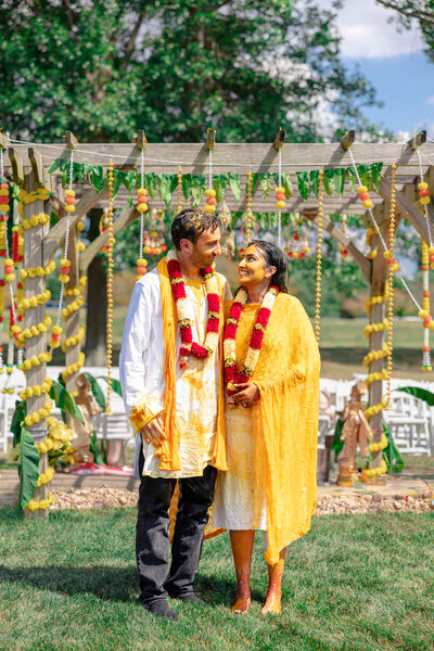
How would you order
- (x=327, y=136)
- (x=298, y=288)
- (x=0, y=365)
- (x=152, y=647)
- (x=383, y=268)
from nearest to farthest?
1. (x=152, y=647)
2. (x=0, y=365)
3. (x=383, y=268)
4. (x=327, y=136)
5. (x=298, y=288)

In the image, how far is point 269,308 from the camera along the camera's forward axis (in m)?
3.55

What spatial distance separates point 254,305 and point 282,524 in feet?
3.66

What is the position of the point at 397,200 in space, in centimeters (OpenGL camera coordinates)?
(152, 105, -588)

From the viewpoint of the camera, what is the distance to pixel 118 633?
329 centimetres

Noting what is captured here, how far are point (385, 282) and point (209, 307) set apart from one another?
3808 mm

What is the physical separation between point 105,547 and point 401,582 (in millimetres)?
1934

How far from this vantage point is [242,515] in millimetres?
3527

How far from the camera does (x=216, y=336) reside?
355 cm

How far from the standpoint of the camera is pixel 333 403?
1089 centimetres

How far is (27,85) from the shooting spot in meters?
11.2

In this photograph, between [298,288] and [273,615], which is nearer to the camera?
[273,615]

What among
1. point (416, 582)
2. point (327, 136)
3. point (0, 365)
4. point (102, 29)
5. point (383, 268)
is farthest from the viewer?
point (327, 136)

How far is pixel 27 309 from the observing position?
5488mm

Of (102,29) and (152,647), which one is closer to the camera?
(152,647)

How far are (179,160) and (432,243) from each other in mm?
2175

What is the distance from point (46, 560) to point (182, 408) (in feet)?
5.64

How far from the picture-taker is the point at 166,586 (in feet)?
12.0

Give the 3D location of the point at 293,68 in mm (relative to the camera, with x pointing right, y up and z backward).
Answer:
(1417, 4755, -12938)

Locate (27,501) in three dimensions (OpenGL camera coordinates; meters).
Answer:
(-1.45, -1.35, -5.36)

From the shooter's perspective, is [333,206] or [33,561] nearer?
[33,561]

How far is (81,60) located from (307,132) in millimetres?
4217

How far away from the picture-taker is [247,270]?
11.8 ft
